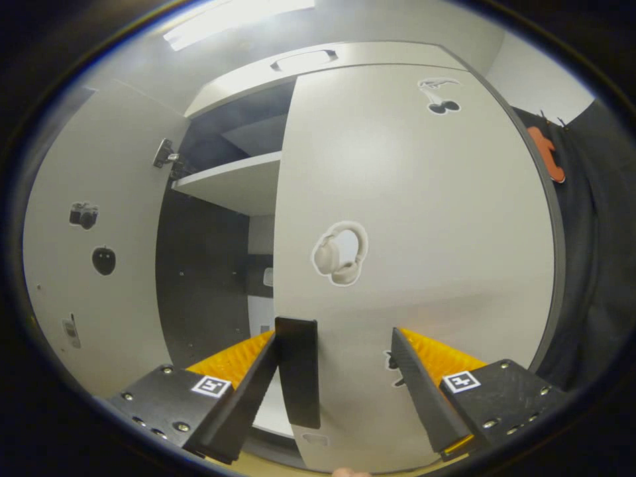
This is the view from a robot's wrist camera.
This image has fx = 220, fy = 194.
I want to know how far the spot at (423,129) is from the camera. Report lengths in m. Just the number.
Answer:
0.145
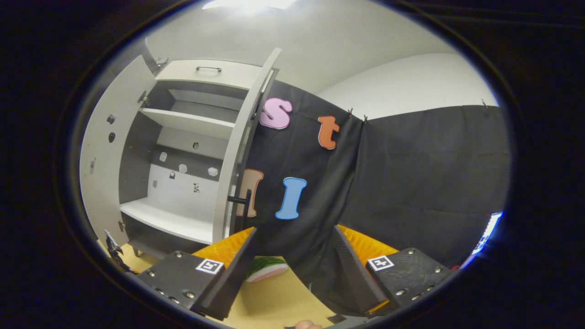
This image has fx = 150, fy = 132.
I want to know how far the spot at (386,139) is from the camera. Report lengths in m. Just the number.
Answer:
0.757
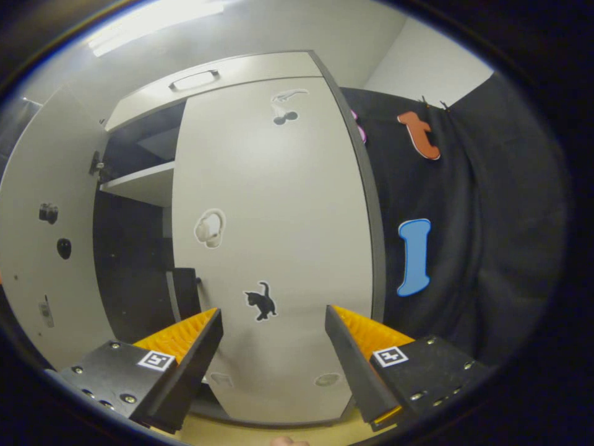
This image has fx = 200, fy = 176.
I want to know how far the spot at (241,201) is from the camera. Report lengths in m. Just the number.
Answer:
0.220
